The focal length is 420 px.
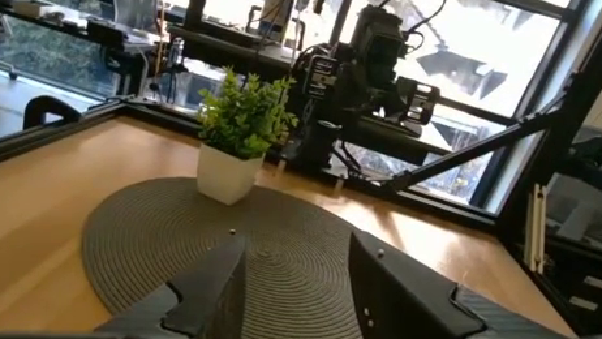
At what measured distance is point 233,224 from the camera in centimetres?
50.5

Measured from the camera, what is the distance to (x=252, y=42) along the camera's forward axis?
1154 millimetres

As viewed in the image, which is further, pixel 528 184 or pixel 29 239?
pixel 528 184

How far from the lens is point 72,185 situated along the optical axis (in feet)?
1.543

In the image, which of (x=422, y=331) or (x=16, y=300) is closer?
(x=422, y=331)

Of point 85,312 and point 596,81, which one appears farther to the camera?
point 596,81

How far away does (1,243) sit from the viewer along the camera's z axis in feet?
1.118

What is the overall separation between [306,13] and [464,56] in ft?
7.871

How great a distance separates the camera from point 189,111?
85.4 cm

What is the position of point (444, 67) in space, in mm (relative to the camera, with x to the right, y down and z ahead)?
(1137, -815, 3489)

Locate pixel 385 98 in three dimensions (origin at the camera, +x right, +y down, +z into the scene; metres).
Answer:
(0.117, -0.100, 0.612)

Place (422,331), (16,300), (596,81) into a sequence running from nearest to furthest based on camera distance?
1. (422,331)
2. (16,300)
3. (596,81)

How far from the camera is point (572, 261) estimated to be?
0.807 metres

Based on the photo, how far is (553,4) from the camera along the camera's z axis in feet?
10.900

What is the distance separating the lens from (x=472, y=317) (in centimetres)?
6.5

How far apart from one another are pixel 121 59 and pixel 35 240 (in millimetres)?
2136

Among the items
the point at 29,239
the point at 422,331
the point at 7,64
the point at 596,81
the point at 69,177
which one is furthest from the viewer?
the point at 7,64

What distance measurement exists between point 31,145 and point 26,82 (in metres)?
3.805

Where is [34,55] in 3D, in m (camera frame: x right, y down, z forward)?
(-2.253, -0.967, 3.373)

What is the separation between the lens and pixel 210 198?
0.557 m

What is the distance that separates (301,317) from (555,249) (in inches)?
24.75

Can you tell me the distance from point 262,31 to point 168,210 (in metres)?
1.122

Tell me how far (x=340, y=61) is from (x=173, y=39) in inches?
25.97
